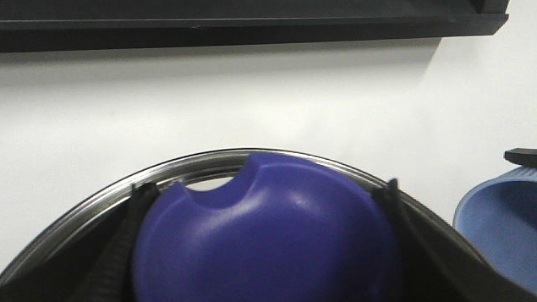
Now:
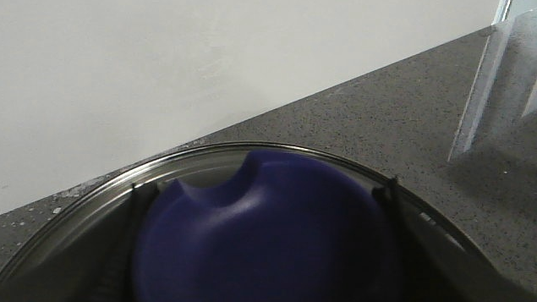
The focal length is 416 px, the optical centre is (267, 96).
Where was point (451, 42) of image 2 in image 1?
out of view
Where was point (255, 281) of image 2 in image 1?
moved
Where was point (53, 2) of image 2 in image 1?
hidden
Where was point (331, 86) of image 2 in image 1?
hidden
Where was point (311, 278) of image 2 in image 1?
moved
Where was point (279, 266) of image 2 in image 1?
moved
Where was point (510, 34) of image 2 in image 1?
out of view
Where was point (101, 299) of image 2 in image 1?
on the gripper
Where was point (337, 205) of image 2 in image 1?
moved
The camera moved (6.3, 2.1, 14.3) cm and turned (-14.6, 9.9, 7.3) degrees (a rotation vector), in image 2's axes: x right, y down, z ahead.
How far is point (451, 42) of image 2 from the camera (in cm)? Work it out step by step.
Match in image 1: out of view, so can't triangulate
Estimated depth ≈ 62.0 cm
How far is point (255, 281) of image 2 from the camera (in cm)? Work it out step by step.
Match in image 1: it moved, so can't triangulate
Estimated depth ≈ 10.0 cm
